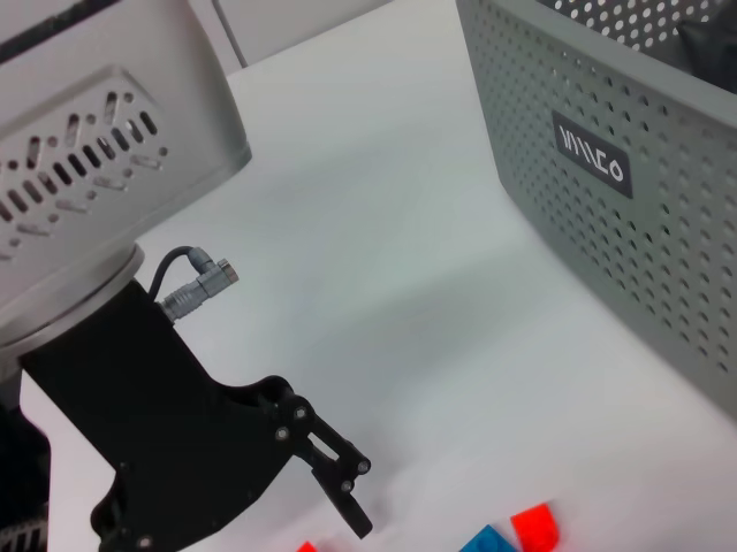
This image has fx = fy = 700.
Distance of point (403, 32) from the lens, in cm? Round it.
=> about 70 centimetres
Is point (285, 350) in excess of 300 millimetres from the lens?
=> yes
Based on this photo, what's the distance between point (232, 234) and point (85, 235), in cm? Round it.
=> about 35 centimetres
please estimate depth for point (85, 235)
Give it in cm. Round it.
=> about 18 centimetres
